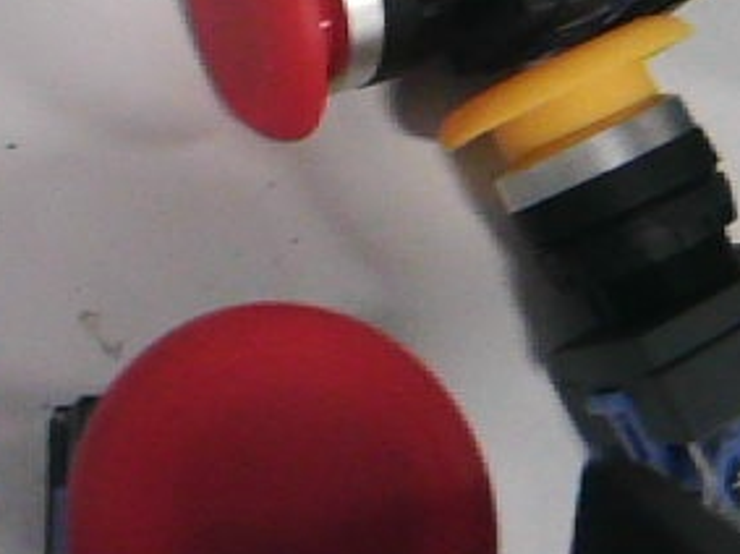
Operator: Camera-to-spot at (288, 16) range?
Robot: The spot at (288, 16) lies at roughly 15.5 centimeters from the camera.
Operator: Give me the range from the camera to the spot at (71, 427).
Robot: From where the picture was taken, the spot at (71, 427) is about 16.4 centimeters away.
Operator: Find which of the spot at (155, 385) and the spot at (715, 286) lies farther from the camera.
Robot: Between the spot at (715, 286) and the spot at (155, 385), the one that lies farther from the camera is the spot at (715, 286).
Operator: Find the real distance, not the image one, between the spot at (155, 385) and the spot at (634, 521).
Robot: The vector from the spot at (155, 385) to the spot at (634, 521) has a length of 4.1 centimeters.
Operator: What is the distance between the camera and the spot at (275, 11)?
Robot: The estimated depth of the spot at (275, 11) from the camera is 15.6 centimeters.
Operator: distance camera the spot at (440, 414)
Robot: Relative to the camera, the spot at (440, 414) sits at a depth of 12.0 centimeters.
